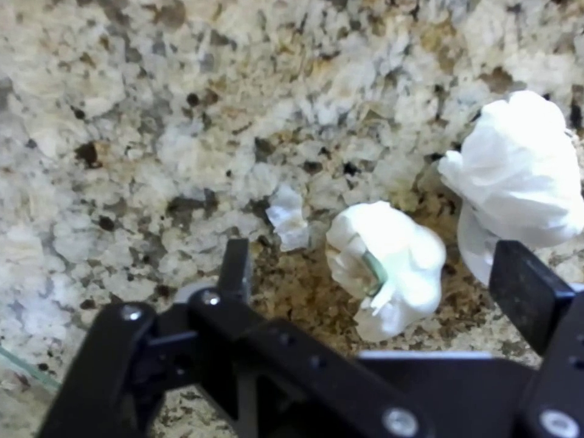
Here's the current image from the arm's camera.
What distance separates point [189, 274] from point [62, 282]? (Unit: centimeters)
5.4 cm
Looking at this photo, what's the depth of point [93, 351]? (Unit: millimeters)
94 mm
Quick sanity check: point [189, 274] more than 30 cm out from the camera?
no
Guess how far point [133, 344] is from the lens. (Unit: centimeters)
9.6 cm
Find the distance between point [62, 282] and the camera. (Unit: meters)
0.189 m
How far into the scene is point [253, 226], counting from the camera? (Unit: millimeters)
185 mm
